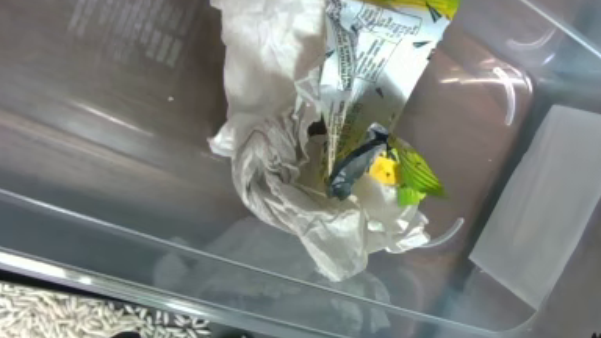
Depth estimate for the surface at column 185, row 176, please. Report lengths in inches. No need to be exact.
9 in

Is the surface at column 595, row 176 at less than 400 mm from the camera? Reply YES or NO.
YES

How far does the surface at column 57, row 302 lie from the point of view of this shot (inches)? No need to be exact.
9 in

